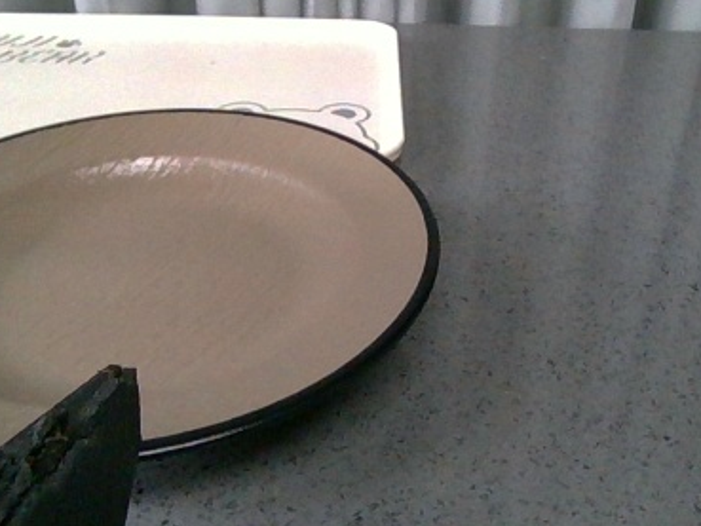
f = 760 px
Between the spot at pixel x=646, y=221 and the table at x=673, y=232, the distance is 1.5 cm.
The actual distance between the spot at pixel x=265, y=206 and the spot at pixel x=221, y=215 is close to 2.0 cm.
The actual distance between the spot at pixel x=498, y=314 and the spot at pixel x=365, y=414 is close to 8.3 cm.
The z-distance from the camera to the table at x=673, y=232 is 38.0 cm.
